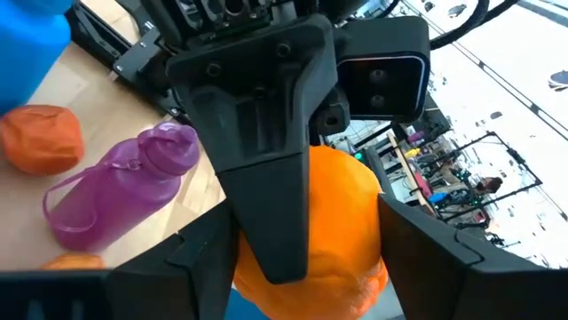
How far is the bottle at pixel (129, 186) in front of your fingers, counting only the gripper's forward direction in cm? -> 12.1 cm
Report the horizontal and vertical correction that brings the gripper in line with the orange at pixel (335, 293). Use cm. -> right: 0.6 cm, down: 1.6 cm
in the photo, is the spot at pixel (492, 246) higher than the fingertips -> no
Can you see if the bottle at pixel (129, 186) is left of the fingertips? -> yes
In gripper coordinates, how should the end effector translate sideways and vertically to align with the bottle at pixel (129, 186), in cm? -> left: 14.0 cm, down: 5.2 cm
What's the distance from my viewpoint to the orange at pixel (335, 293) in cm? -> 9.0 cm
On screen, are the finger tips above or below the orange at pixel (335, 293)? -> above
